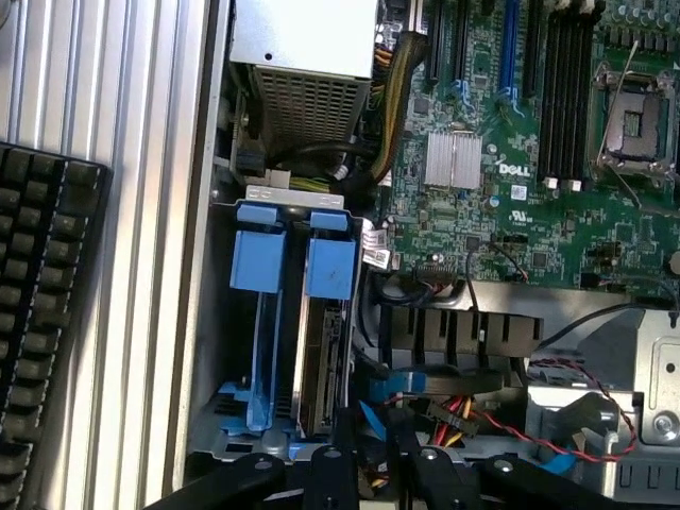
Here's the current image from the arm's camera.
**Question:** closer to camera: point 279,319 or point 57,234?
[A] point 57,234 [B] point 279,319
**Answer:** [B] point 279,319

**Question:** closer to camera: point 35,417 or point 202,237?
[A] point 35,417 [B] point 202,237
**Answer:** [B] point 202,237

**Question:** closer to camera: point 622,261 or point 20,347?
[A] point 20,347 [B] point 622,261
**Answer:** [A] point 20,347

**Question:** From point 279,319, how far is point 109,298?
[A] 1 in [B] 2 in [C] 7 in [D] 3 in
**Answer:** [C] 7 in

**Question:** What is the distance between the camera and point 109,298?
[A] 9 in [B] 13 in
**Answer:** [B] 13 in

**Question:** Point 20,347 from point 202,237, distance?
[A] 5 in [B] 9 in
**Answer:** [B] 9 in

